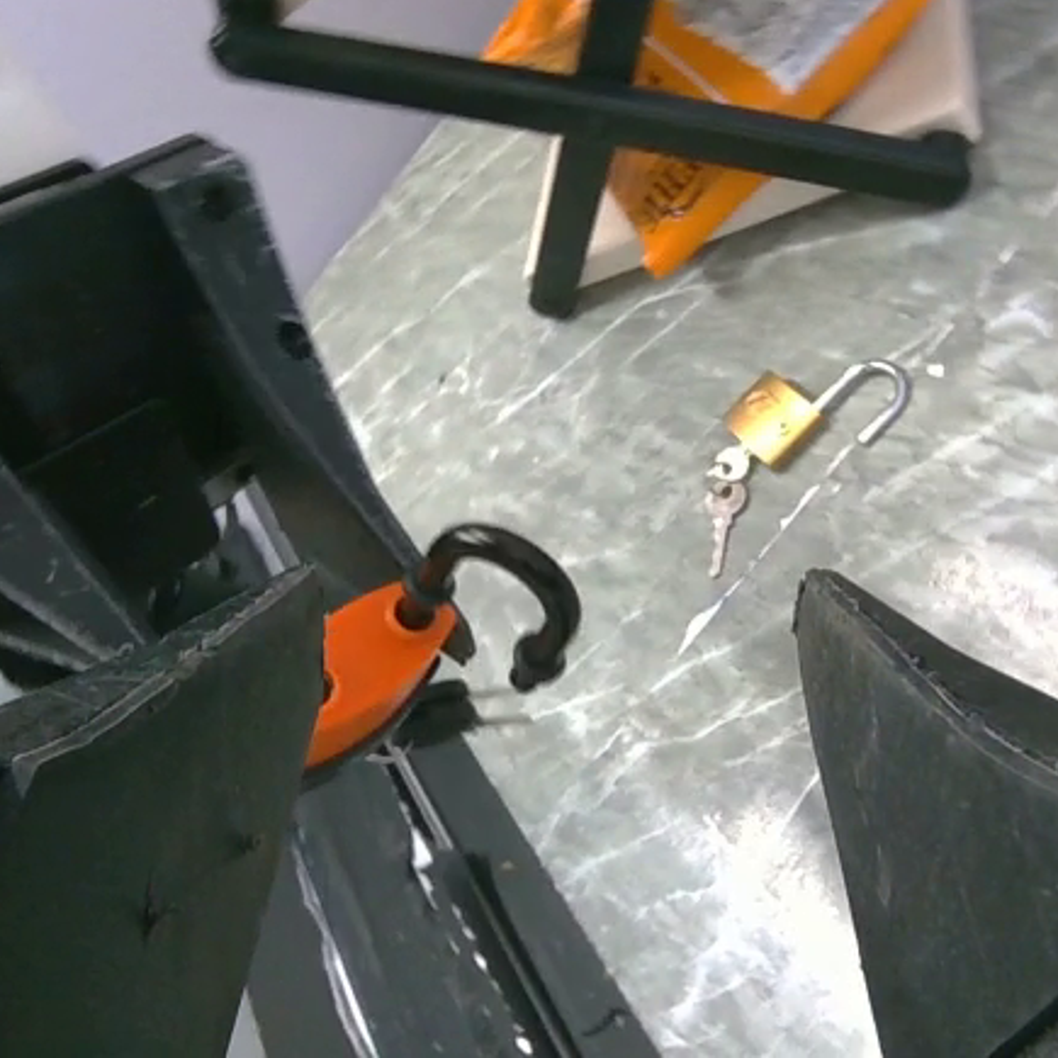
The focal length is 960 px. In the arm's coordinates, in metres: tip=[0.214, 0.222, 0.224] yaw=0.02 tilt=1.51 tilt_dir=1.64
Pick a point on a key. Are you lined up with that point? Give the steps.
Key: at (726, 499)
Spot straight below the gripper: (1002, 857)
Gap right in the picture ~ -0.079 m
Gap up in the picture ~ 0.157 m
Picture right, in the arm's axes = (cos(yaw), sin(yaw)) = (cos(0.02), sin(0.02)) = (1.000, 0.020)
Picture up, in the arm's axes = (-sin(yaw), cos(yaw)) = (-0.020, 1.000)
Move = gap right * picture right + gap up * picture up = -0.079 * (1.000, 0.020) + 0.157 * (-0.020, 1.000) = (-0.082, 0.155) m
Goal = tip + move = (0.214, 0.222) + (-0.082, 0.155) = (0.132, 0.377) m
Length of the move = sqrt((-0.082)**2 + 0.155**2) = 0.175 m
Lined up (within 0.02 m)? 0.175 >= 0.02, so no
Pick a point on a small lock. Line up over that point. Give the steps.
Small lock: at (774, 414)
Spot straight below the gripper: (1002, 857)
Gap right in the picture ~ -0.047 m
Gap up in the picture ~ 0.183 m
Picture right, in the arm's axes = (cos(yaw), sin(yaw)) = (cos(0.02), sin(0.02)) = (1.000, 0.020)
Picture up, in the arm's axes = (-sin(yaw), cos(yaw)) = (-0.020, 1.000)
Move = gap right * picture right + gap up * picture up = -0.047 * (1.000, 0.020) + 0.183 * (-0.020, 1.000) = (-0.051, 0.182) m
Goal = tip + move = (0.214, 0.222) + (-0.051, 0.182) = (0.163, 0.404) m
Length of the move = sqrt((-0.051)**2 + 0.182**2) = 0.189 m
Lined up before the move (within 0.02 m)? 0.189 >= 0.02, so no
